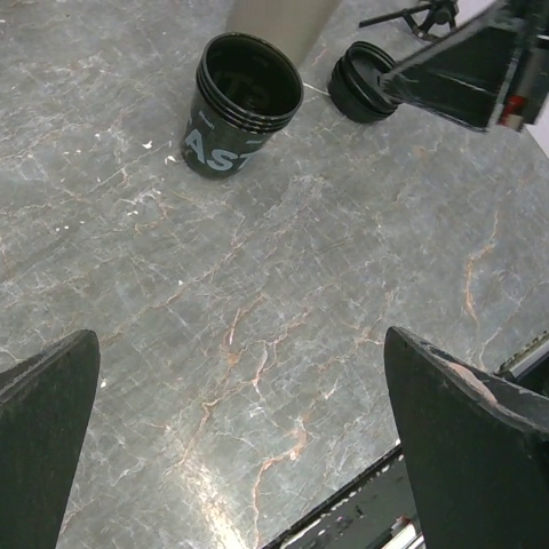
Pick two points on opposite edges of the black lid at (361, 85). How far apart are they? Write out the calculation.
Physical size ≈ 9.8 cm
Opposite edges: (357, 41), (366, 122)
Apparent size = √((366 − 357)² + (122 − 41)²) = 81 px
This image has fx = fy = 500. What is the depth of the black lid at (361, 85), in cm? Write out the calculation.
Depth = focal length × physical size ÷ apparent size = 500 × 9.8 ÷ 81 = 60.5 cm
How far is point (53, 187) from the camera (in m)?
0.414
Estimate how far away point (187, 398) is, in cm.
38.6
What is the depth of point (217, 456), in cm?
37.8
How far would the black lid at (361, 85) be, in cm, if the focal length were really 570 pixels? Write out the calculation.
Depth = focal length × physical size ÷ apparent size = 570 × 9.8 ÷ 81 = 69.0 cm
